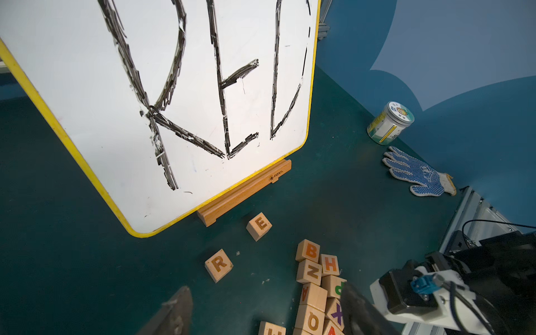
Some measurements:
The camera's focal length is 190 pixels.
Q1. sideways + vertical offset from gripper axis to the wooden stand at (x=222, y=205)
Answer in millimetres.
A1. 62 to the left / 71 down

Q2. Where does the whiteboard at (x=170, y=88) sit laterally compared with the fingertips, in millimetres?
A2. 95 to the left

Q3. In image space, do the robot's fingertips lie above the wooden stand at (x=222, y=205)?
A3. no

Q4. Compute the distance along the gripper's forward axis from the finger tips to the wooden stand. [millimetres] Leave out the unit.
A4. 166

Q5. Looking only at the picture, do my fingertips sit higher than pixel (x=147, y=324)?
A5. yes

